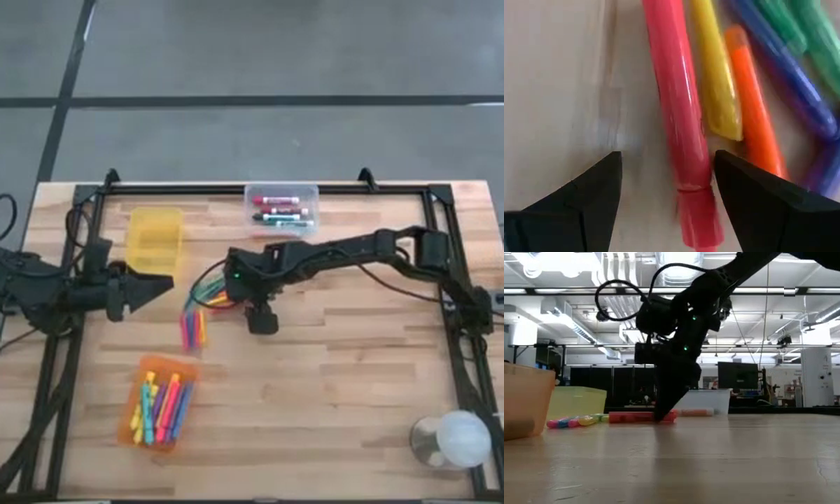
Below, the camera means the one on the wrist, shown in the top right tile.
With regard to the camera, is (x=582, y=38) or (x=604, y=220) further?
(x=582, y=38)

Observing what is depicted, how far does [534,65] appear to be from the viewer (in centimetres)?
10.7

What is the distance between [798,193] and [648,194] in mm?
64

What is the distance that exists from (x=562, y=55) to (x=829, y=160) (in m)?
0.139

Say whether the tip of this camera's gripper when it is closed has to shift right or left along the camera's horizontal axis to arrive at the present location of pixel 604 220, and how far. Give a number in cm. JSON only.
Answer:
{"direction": "left", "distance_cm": 2.3}

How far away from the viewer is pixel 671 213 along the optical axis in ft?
0.363

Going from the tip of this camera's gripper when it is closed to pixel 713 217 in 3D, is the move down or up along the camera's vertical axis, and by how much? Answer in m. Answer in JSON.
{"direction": "down", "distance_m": 0.022}

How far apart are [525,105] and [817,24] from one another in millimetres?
149

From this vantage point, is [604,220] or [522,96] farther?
[522,96]

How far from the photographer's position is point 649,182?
110 mm

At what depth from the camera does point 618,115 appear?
0.110 metres

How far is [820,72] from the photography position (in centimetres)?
12.0

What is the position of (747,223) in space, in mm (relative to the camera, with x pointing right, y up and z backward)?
(27, -35, -84)

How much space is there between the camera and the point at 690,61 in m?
0.100

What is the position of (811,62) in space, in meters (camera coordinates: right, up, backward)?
(0.070, 0.032, -0.120)

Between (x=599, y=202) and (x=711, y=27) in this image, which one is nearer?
(x=599, y=202)

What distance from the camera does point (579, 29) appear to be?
109 millimetres

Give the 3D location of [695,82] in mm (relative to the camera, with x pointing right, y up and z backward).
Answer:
(11, 21, -111)

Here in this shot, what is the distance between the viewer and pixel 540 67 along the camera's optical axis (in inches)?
4.20

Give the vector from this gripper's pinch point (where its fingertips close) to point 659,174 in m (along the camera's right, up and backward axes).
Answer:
(-0.006, -0.006, -0.001)

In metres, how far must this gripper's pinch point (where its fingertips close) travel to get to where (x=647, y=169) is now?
0.013

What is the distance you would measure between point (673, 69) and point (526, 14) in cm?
8.2

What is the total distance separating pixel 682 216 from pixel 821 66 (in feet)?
0.325

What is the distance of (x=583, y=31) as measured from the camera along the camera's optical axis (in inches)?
4.30

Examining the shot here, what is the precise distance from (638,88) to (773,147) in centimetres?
6.9
